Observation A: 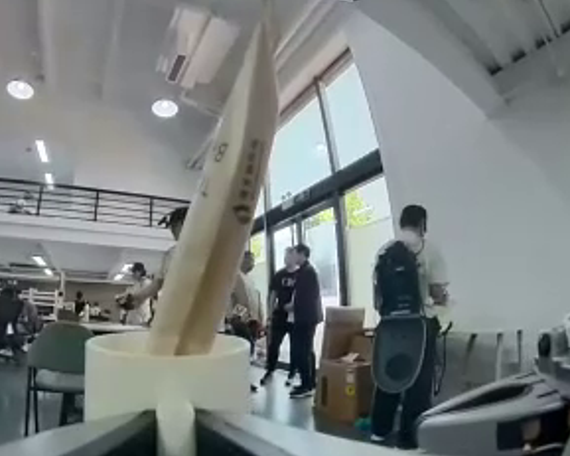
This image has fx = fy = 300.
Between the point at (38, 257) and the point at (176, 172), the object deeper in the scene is the point at (176, 172).
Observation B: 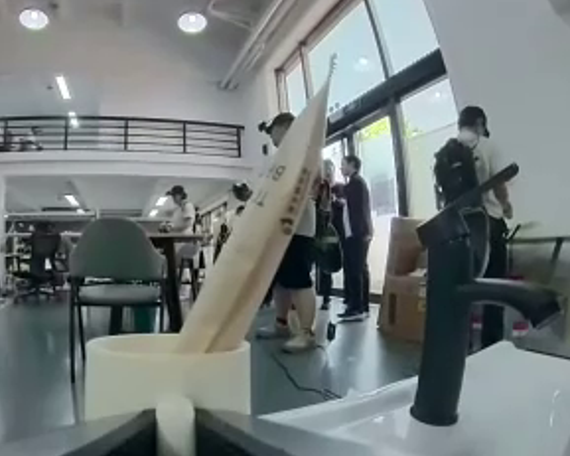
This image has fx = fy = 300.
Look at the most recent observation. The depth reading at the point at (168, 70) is 6.25 m.
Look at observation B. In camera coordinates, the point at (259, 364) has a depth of 1.70 m.
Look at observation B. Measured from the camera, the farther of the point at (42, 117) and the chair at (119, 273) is the point at (42, 117).
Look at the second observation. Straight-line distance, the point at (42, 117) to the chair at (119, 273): 6.20 m.
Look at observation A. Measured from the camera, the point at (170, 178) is 7.09 m away.
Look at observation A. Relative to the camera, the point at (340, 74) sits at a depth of 4.82 m.
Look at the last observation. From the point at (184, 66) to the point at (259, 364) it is 6.99 m.
